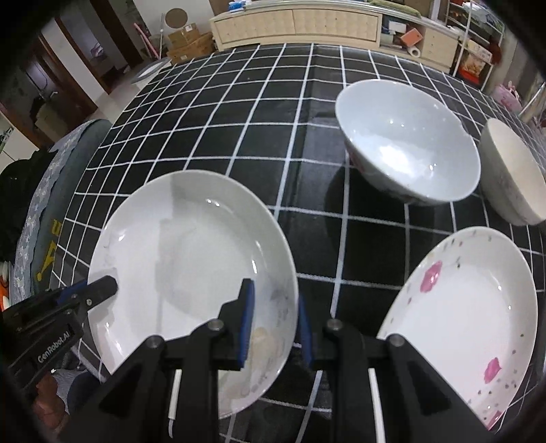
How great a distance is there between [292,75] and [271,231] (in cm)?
20.3

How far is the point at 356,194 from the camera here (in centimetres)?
13.3

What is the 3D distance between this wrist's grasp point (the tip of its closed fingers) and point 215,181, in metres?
0.080

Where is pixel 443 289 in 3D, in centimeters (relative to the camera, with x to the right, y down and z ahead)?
(10.5, 3.6, 9.4)

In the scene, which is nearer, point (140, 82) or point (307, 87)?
point (307, 87)

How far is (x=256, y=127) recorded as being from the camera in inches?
6.66

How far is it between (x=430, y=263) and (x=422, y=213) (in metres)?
0.054

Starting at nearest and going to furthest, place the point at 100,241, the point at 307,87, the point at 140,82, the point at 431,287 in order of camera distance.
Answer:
1. the point at 431,287
2. the point at 100,241
3. the point at 307,87
4. the point at 140,82

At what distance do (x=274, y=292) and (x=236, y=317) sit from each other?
0.036m

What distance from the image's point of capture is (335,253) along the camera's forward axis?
0.122 metres

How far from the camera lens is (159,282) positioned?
5.26 inches

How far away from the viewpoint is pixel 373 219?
0.412 ft

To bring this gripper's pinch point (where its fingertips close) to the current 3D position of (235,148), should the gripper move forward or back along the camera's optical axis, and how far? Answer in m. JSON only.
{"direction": "forward", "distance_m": 0.035}

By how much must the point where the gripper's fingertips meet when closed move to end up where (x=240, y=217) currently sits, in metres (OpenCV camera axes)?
(-0.022, -0.046, 0.001)

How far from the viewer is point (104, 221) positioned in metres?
0.165

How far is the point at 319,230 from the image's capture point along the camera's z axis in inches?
5.07

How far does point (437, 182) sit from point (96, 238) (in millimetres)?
308

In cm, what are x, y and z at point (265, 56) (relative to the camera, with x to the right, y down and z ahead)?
(-1.3, -26.2, 22.8)

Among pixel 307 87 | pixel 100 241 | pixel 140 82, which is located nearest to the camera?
pixel 100 241

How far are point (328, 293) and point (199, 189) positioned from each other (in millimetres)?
107

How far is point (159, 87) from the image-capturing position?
254 mm

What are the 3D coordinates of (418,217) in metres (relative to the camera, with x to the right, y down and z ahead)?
(0.101, -0.010, 0.120)

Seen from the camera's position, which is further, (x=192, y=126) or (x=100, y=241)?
(x=192, y=126)

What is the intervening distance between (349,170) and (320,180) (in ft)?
0.077

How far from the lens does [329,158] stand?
146mm

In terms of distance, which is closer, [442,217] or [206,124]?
[442,217]

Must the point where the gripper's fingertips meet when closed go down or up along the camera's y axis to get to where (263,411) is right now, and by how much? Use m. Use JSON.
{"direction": "down", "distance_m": 0.073}
